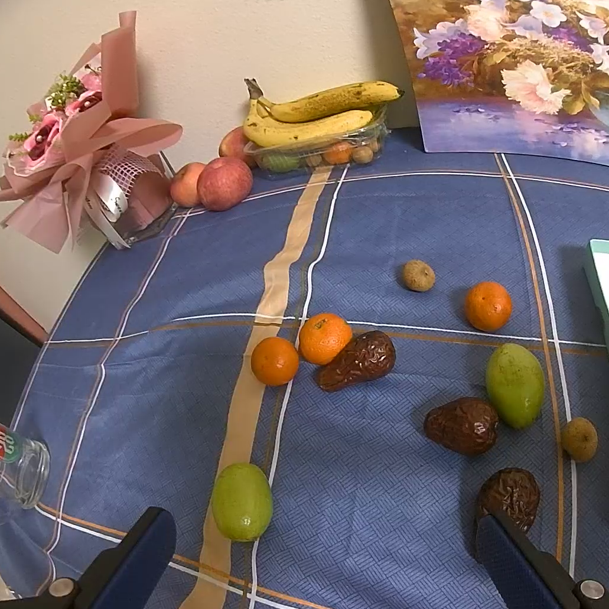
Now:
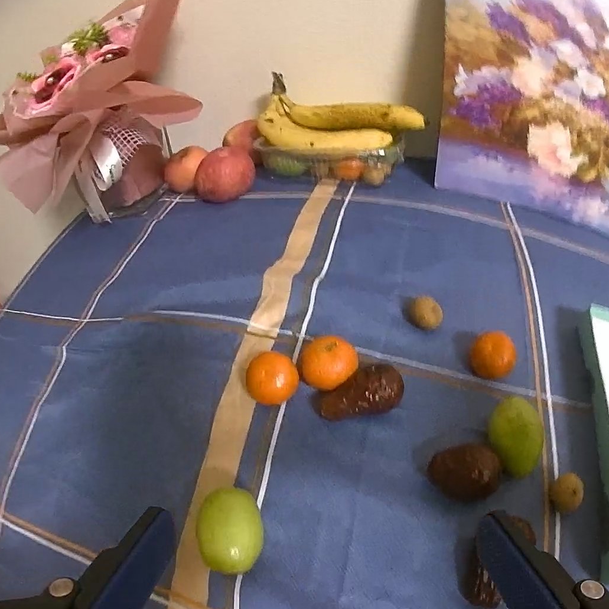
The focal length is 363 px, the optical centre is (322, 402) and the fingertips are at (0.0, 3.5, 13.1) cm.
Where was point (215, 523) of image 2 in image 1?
[225, 497]
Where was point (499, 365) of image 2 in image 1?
[492, 316]
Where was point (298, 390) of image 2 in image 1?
[300, 368]
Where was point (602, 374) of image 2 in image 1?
out of view
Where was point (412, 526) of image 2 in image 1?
[413, 485]
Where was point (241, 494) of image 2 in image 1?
[250, 468]
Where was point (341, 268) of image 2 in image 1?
[338, 248]
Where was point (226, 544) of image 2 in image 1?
[237, 515]
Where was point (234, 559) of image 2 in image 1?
[245, 528]
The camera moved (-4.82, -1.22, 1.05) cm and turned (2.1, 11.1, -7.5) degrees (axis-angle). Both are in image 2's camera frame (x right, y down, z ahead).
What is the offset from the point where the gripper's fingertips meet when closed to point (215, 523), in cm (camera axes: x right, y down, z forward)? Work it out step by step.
In image 1: (225, 497)
Lens distortion: small
With the camera's turn undone = (225, 497) rotated by (-2.1, -11.1, 7.5) degrees = (129, 500)
Parallax in x = 129 - 215 = -86 px
Pixels from centre = 129 - 322 = -193 px
Depth = (focal length * move right - pixels from centre * move ahead) / parallax = (363 * (-4.82) - (-193) * 1.05) / (-86) = (-1749.66 - (-202.65)) / (-86) = -1547.01 / (-86) = 18.0 cm
Right of the camera ≈ -5.7 cm
Down from the camera ≈ 6.4 cm
From the fingertips = (right, down, depth) - fingertips = (-5.7, 6.4, 18.0) - (0.0, 3.5, 13.1) = (-5.7, 2.9, 4.9) cm
Between the fingers? no
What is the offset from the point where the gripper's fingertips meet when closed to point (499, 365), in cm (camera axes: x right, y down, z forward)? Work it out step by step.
In image 1: (492, 316)
Lens distortion: significant, but it mostly cancels in the depth
With the camera's turn undone = (492, 316) rotated by (-2.1, -11.1, 7.5) degrees = (420, 352)
Parallax in x = 420 - 499 = -79 px
Pixels from centre = 420 - 322 = 98 px
Depth = (focal length * move right - pixels from centre * move ahead) / parallax = (363 * (-4.82) - 98 * 1.05) / (-79) = (-1749.66 - 102.9) / (-79) = -1852.56 / (-79) = 23.5 cm
Right of the camera ≈ 12.6 cm
Down from the camera ≈ -2.6 cm
From the fingertips = (right, down, depth) - fingertips = (12.6, -2.6, 23.5) - (0.0, 3.5, 13.1) = (12.6, -6.1, 10.4) cm
Between the fingers? no
